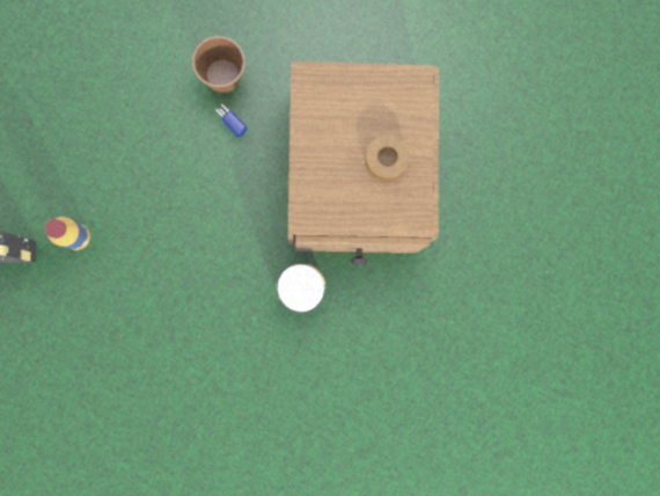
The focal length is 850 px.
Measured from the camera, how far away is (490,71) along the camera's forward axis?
1.541 m

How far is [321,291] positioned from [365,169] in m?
0.213

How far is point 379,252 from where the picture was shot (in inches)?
58.85

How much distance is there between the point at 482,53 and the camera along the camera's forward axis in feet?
5.063

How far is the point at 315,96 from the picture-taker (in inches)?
52.92

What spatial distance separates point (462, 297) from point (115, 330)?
60.7 cm

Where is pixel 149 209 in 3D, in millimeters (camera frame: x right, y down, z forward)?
(-313, -67, 1497)

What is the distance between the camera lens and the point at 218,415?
1.472m

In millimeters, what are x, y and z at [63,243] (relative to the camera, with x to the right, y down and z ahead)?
(-429, -6, 1391)

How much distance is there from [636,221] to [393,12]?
58.2 centimetres

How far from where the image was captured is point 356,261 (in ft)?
4.602

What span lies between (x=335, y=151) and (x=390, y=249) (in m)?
0.208

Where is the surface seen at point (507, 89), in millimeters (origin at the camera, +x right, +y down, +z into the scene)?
(323, -287, 1540)

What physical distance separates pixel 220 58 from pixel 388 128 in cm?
36.1

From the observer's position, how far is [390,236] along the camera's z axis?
1342 mm

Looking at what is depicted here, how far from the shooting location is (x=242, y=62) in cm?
144.6

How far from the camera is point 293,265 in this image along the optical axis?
139.5 centimetres
